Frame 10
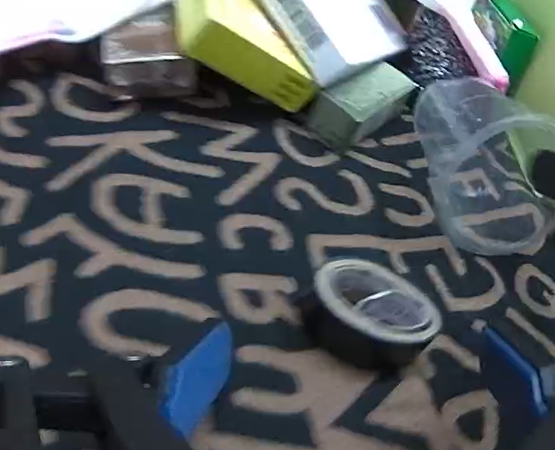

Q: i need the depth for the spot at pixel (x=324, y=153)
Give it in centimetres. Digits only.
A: 26.4
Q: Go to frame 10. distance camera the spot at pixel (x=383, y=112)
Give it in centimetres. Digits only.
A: 27.2
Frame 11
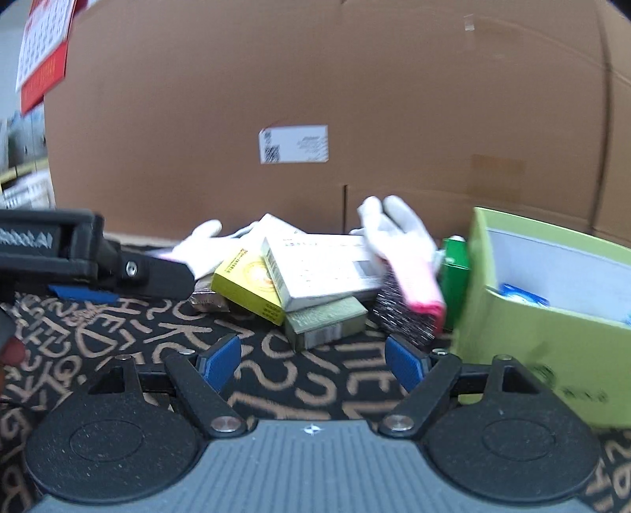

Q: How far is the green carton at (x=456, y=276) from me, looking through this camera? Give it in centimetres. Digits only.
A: 21.7
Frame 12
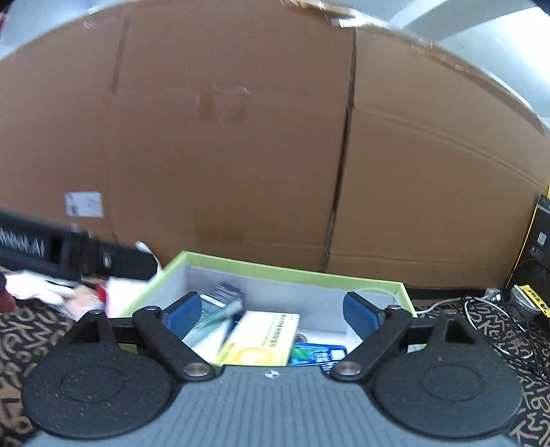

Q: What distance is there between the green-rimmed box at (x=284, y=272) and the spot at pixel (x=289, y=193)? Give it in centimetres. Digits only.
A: 12.5
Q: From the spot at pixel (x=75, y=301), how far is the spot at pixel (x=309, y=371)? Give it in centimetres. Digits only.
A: 34.9
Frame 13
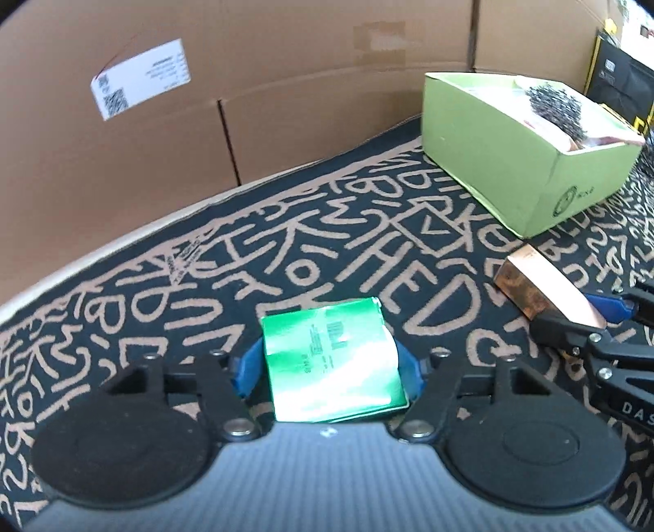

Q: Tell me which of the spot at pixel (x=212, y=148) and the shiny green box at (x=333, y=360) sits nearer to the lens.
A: shiny green box at (x=333, y=360)
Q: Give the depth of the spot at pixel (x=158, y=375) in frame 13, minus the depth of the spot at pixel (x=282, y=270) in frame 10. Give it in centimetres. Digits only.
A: -13.2
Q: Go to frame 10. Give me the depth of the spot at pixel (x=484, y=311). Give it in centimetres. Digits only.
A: 22.3
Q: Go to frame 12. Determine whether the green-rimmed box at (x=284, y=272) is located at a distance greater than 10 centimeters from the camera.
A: Yes
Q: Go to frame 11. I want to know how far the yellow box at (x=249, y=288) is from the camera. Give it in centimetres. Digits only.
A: 23.0
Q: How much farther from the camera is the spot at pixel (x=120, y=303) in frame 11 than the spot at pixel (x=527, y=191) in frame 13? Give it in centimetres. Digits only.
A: 6.9
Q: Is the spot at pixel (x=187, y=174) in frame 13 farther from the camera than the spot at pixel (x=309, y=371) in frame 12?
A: Yes
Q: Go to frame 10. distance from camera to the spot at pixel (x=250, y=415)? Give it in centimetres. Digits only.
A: 16.6
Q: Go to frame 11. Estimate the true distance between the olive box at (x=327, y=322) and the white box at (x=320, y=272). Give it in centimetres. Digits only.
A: 4.5
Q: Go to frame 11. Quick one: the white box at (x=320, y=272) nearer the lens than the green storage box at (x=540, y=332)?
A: No
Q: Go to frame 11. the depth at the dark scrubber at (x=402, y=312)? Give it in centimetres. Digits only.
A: 21.8
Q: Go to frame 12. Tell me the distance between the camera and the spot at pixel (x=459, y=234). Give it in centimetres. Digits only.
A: 42.6
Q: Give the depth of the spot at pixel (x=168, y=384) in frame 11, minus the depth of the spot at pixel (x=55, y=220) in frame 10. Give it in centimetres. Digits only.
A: -11.3
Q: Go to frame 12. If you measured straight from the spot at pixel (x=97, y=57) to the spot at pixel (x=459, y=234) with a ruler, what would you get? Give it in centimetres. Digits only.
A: 75.1
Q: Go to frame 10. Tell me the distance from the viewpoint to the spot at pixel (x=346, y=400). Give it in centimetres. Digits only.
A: 17.8
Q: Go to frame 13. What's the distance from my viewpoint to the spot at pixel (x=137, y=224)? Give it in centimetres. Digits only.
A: 26.3
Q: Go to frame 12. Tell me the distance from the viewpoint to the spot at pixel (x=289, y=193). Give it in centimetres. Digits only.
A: 38.5
